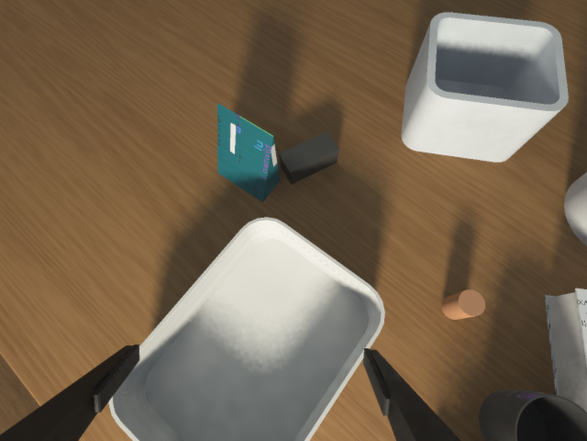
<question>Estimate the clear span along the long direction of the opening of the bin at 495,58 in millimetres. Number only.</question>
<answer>84</answer>
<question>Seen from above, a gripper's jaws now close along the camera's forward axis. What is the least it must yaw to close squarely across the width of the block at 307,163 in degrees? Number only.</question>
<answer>28</answer>
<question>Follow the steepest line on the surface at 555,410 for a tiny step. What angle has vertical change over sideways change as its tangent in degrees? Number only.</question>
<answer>87</answer>
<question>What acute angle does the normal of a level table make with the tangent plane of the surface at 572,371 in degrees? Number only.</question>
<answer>0</answer>
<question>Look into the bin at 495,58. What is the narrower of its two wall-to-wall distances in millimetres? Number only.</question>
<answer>72</answer>
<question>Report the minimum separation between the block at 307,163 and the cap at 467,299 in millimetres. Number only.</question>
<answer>138</answer>
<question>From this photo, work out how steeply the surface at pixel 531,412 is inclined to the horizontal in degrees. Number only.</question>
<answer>0</answer>
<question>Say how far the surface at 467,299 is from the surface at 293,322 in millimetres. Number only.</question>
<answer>119</answer>
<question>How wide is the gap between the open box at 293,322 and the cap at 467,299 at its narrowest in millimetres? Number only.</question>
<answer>52</answer>
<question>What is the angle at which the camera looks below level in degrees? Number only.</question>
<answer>69</answer>
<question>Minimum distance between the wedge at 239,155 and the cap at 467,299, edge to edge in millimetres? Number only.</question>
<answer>158</answer>
